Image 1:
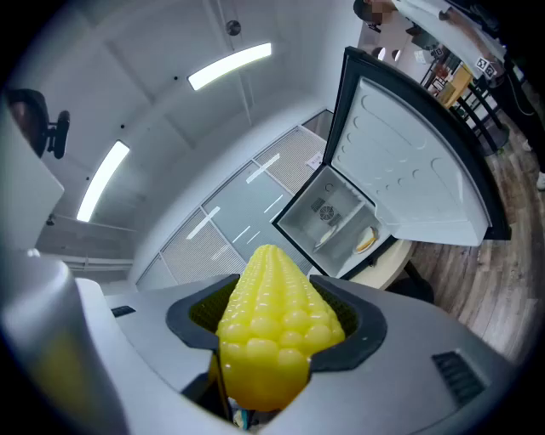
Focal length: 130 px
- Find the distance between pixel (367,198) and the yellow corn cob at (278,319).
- Around 56.1cm, point to point.
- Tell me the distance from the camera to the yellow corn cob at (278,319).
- Approximately 6.4cm.
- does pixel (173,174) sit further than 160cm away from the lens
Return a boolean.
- True
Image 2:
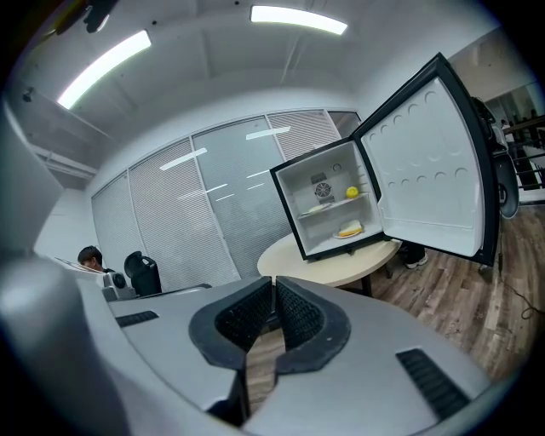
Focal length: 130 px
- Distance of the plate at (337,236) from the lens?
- 58.6cm or so.
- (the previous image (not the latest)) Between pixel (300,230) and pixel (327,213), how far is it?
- roughly 19.3cm
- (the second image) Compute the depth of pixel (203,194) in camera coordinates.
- The camera is 146.3cm from pixel (203,194).
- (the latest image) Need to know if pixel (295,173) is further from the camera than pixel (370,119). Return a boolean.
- True
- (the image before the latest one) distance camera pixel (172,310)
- Depth: 4.7cm.
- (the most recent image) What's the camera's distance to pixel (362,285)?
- The depth is 87.3cm.
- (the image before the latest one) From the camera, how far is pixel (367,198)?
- 45.6cm from the camera.
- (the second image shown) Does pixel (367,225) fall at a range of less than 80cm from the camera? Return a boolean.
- True
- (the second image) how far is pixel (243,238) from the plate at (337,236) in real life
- approx 117.0cm
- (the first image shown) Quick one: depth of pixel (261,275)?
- I'd estimate 10.0cm.
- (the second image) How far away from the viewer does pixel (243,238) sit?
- Around 152.1cm.
